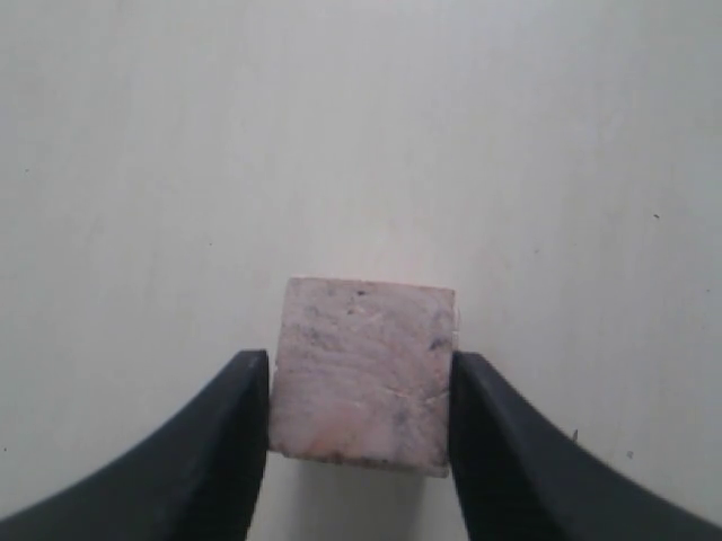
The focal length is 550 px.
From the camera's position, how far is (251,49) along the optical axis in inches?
15.88

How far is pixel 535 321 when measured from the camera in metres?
0.346

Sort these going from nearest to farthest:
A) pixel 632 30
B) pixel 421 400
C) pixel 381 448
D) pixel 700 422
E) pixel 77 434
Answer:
pixel 381 448
pixel 421 400
pixel 700 422
pixel 77 434
pixel 632 30

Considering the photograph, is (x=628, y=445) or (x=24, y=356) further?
(x=24, y=356)

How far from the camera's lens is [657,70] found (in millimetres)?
374

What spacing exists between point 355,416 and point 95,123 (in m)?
0.377

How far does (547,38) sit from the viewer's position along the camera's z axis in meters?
0.385

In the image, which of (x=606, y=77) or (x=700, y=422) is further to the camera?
(x=606, y=77)

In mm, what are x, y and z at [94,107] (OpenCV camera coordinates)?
(-191, -99, 404)

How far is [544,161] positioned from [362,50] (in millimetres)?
148

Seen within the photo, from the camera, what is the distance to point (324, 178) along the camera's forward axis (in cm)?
37.8

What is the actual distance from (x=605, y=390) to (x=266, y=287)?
21.8 cm

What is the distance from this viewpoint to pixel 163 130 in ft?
1.298

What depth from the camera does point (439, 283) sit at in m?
0.357

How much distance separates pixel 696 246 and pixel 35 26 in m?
0.488

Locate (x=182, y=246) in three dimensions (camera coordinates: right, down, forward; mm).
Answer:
(-119, 1, 377)

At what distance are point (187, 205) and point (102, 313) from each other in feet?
0.297

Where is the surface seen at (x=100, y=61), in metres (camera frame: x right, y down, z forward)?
(-0.189, -0.135, 0.411)

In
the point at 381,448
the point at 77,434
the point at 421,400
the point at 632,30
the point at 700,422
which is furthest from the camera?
the point at 632,30

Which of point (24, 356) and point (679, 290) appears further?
point (24, 356)

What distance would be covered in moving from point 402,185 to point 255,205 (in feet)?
0.330

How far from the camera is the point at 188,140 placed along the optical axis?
39.2 centimetres

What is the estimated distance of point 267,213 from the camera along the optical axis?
0.376m
